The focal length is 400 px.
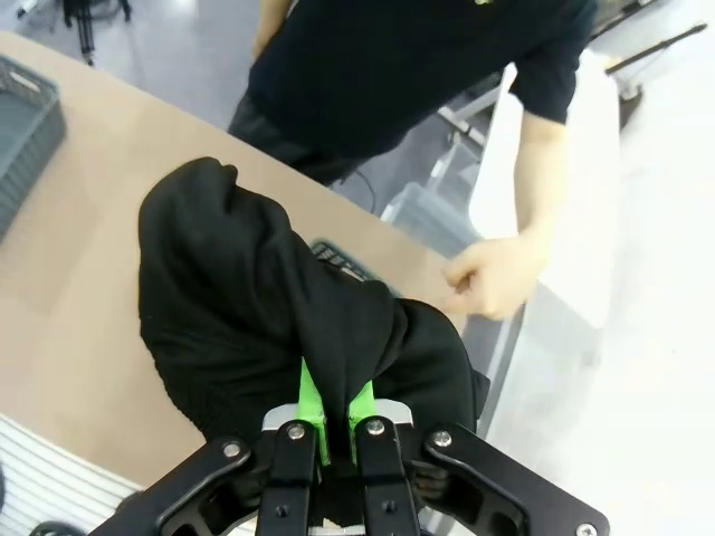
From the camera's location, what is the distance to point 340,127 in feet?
2.396

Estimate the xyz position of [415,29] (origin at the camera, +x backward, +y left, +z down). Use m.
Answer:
(-0.473, -0.077, -0.333)

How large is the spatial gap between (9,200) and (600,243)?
1.442 m

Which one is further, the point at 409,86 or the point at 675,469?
the point at 675,469

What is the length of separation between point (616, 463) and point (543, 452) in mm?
363

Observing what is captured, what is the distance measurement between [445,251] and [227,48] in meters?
1.392

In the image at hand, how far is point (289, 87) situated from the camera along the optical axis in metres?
0.679

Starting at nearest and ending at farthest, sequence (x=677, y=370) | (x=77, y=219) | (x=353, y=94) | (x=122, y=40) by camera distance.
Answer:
1. (x=77, y=219)
2. (x=353, y=94)
3. (x=677, y=370)
4. (x=122, y=40)

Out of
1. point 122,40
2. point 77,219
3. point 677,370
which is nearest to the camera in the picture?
point 77,219

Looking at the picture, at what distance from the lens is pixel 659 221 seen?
147.6cm

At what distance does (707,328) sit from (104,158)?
5.955 ft

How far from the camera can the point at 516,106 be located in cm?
103.3

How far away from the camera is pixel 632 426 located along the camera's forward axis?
1191 millimetres

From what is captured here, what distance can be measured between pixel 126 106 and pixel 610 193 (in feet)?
4.611

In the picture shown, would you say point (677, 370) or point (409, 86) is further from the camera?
point (677, 370)

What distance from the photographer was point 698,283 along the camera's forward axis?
118.2 cm

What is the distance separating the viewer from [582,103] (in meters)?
1.212

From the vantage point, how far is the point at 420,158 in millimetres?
1958

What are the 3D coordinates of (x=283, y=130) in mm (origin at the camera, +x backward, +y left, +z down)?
(-807, 156, -309)

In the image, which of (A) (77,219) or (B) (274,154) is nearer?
(A) (77,219)

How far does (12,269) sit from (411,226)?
1526mm

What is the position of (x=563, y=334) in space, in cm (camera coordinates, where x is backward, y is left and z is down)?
(-174.3, -97.2, 27.0)

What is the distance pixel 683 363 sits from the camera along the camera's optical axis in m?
1.117
